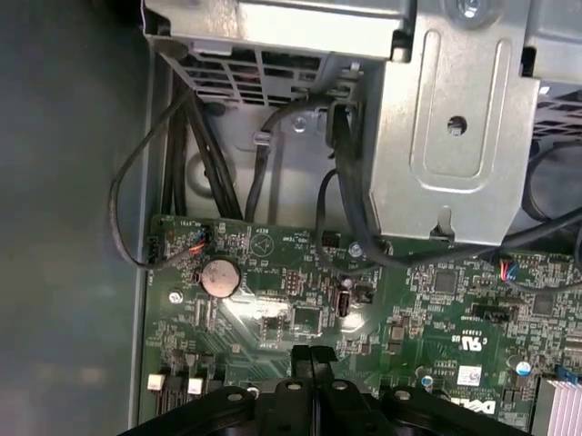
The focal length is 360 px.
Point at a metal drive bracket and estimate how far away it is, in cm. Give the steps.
Pixel: (449, 133)
Endpoints: (379, 107), (532, 126)
Span in pixels = sqrt((532 - 379)**2 + (126 - 107)**2) = 154 px
Actual span ~ 4.8 cm
Depth = focal length * actual span / span in pixels = 360 * 4.8 / 154 = 11.2 cm
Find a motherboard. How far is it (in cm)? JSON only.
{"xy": [443, 327], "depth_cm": 20.3}
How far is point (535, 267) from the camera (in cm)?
20.0
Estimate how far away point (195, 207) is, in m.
0.211
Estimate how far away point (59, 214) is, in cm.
11.6
